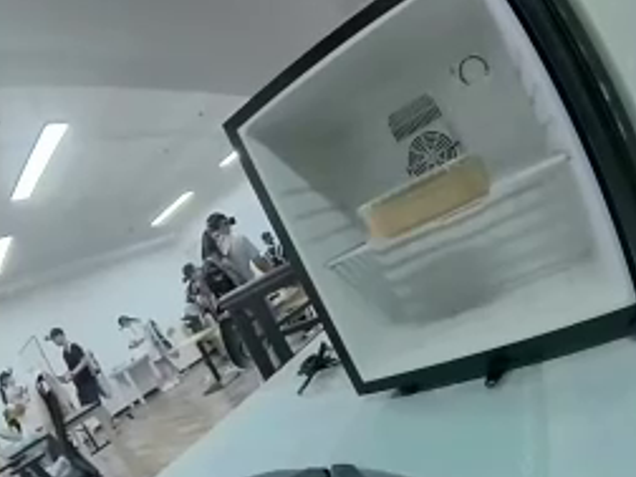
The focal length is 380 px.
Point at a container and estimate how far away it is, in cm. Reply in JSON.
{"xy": [427, 205], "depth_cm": 42.2}
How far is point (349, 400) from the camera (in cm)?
62.3
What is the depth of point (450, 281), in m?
0.653
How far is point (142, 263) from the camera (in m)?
4.734
